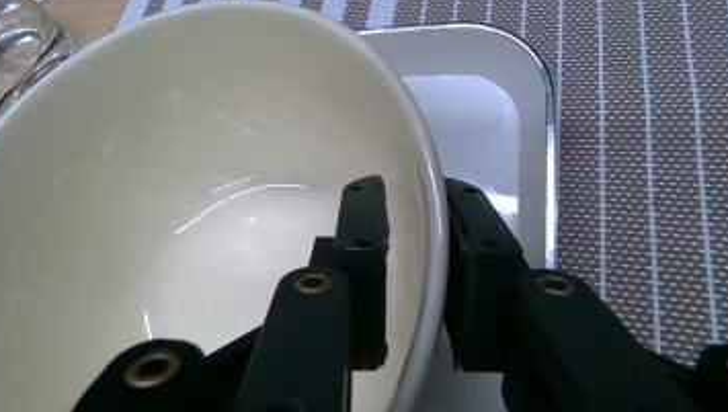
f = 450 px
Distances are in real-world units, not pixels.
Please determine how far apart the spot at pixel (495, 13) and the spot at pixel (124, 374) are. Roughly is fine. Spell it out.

seventeen centimetres

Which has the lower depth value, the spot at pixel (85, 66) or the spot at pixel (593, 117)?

the spot at pixel (85, 66)

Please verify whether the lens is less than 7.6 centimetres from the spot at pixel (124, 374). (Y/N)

Y

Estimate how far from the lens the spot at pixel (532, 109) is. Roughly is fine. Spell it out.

fourteen centimetres

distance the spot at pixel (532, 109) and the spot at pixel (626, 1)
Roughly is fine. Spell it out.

six centimetres

